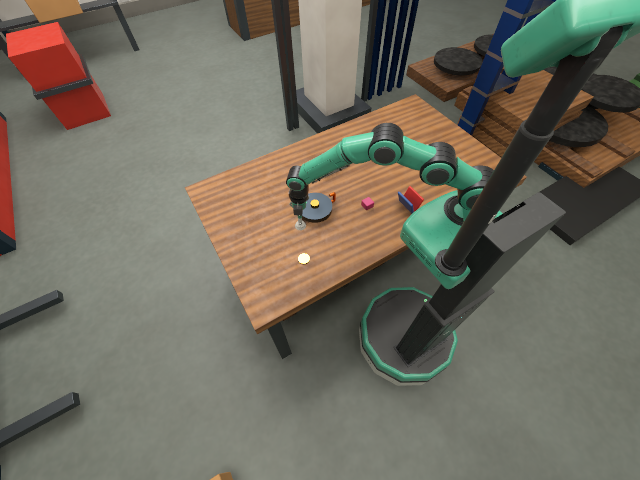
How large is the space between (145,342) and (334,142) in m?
1.793

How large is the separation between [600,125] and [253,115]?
3.258 meters

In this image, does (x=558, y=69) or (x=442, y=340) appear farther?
(x=442, y=340)

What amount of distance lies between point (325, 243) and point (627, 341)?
211.6 cm

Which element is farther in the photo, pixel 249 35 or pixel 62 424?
pixel 249 35

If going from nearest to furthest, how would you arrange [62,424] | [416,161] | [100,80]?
[416,161], [62,424], [100,80]

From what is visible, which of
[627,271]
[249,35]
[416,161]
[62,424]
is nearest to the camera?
[416,161]

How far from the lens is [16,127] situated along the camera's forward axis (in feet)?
11.196

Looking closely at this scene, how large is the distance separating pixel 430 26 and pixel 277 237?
178.64 inches

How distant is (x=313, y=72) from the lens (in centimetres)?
303.1

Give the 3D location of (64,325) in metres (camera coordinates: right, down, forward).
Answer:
(-1.752, 0.586, 2.191)

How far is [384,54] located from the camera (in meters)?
3.225

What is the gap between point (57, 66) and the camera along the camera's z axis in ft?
9.707

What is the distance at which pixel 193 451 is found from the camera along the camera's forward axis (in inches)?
69.92

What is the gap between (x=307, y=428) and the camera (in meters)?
1.827

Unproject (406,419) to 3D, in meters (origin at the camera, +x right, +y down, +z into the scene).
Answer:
(0.499, 1.035, 1.842)

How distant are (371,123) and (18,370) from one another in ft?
9.041

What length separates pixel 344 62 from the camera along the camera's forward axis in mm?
2863

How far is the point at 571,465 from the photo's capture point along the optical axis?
67.28 inches

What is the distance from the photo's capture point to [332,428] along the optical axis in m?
1.824

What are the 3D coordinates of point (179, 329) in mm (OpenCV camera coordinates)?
(-950, 605, 2160)

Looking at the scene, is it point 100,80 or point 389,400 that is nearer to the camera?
point 389,400

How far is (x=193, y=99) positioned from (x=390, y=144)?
3.509 meters
